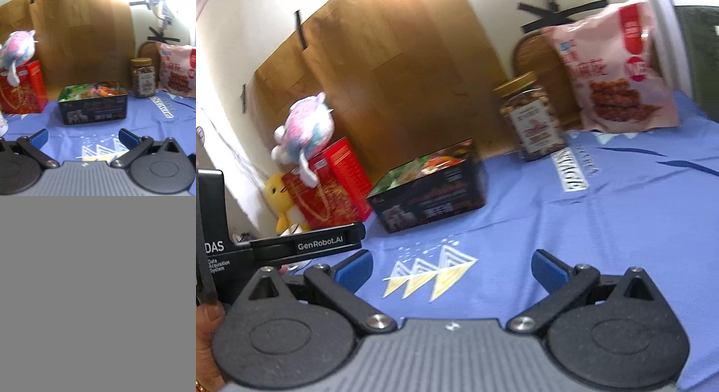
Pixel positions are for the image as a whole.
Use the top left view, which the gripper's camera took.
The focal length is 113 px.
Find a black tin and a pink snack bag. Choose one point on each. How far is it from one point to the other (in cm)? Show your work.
Black tin: at (94, 111), depth ~ 32.9 cm
Pink snack bag: at (178, 69), depth ~ 33.6 cm
Offset in the image plane ~ 40.6 cm
Depth offset = 33.6 - 32.9 = 0.7 cm
Straight-line distance = sqrt(offset in the image plane**2 + depth offset**2) = sqrt(40.6**2 + 0.7**2) = 40.6 cm
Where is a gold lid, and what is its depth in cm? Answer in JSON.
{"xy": [141, 61], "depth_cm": 37.1}
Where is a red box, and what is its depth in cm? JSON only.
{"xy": [21, 89], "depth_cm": 38.1}
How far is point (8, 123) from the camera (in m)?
0.39
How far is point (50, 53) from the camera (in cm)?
43.1
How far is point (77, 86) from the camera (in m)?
0.42
